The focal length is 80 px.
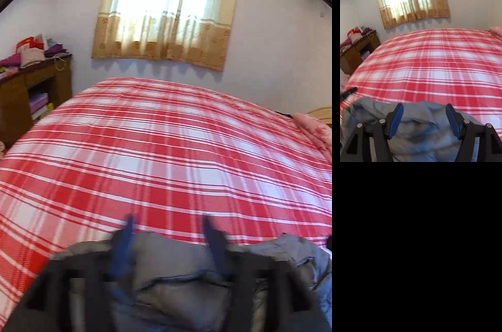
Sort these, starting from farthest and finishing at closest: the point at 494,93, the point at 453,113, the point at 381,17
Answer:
the point at 381,17
the point at 494,93
the point at 453,113

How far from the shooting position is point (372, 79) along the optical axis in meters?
0.362

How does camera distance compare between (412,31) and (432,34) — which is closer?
(432,34)

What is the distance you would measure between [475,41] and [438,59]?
359mm

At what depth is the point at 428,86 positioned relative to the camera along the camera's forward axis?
0.841 feet

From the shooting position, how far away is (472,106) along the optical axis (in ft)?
0.581

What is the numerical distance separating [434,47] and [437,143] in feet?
1.457

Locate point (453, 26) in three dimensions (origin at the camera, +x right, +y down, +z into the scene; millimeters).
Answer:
(653, -1122, 1349)

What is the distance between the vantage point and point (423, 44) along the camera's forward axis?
493 mm

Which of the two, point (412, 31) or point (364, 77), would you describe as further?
point (412, 31)

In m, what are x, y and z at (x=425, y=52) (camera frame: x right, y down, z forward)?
(0.020, -0.149, 0.415)

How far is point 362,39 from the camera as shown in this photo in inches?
50.79

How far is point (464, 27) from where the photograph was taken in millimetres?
1280

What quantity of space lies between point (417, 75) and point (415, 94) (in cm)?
8.5

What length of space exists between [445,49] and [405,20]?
1.553m

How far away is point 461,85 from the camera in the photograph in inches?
9.08

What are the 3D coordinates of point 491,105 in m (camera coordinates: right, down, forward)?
(0.191, 0.065, 0.159)

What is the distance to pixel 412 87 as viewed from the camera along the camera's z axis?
270 mm

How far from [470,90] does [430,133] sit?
0.163m

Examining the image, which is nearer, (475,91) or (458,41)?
(475,91)

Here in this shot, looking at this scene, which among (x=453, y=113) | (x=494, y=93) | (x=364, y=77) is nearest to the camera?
(x=453, y=113)

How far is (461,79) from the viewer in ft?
0.808

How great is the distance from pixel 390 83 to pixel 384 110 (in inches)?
5.41
